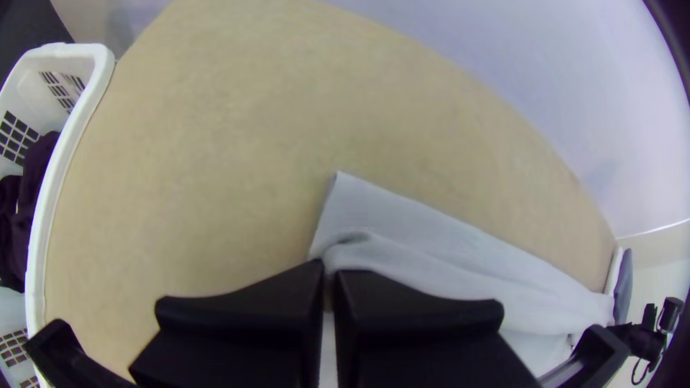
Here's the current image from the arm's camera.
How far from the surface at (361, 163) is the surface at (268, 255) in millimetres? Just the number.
84
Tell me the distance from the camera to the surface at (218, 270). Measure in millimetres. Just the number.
131
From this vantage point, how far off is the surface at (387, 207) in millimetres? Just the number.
157
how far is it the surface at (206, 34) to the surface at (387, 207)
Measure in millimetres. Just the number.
203
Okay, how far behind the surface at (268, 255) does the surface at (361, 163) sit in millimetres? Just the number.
24
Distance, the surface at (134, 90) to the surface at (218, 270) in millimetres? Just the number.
155
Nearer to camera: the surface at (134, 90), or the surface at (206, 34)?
surface at (134, 90)
